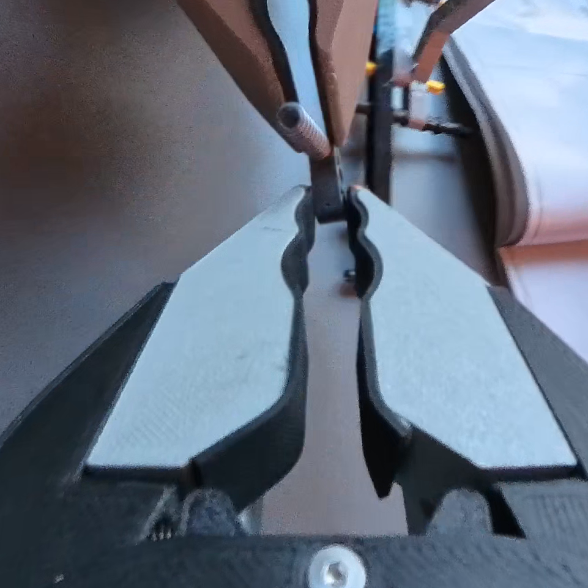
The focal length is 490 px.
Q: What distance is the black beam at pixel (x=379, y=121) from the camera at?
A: 17.7 centimetres
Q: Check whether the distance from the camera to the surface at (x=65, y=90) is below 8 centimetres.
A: nope
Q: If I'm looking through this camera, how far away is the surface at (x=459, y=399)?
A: 7.4 centimetres
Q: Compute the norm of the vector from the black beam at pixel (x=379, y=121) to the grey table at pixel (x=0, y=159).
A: 12.8 centimetres
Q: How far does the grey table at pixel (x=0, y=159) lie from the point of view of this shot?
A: 16.1 centimetres
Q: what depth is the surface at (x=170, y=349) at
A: 8.4 centimetres
